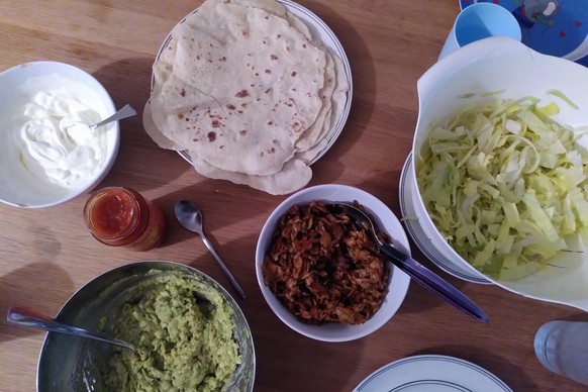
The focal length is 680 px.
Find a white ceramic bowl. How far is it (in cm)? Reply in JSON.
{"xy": [395, 275], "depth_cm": 78.2}
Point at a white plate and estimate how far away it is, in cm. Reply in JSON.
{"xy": [422, 236], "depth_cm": 80.6}
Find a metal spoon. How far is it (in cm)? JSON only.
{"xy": [416, 269], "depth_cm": 74.3}
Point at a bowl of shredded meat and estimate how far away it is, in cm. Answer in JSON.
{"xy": [330, 265], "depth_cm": 79.4}
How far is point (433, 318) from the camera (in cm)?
83.2
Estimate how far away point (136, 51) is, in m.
0.860
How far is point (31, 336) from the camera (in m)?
0.810
